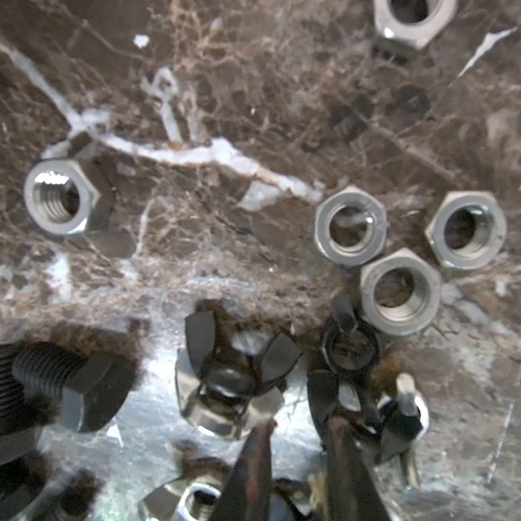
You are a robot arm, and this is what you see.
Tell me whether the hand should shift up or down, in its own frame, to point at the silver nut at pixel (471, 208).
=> up
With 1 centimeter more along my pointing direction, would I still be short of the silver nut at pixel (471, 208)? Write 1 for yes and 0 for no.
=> 1
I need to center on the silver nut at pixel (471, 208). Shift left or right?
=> right
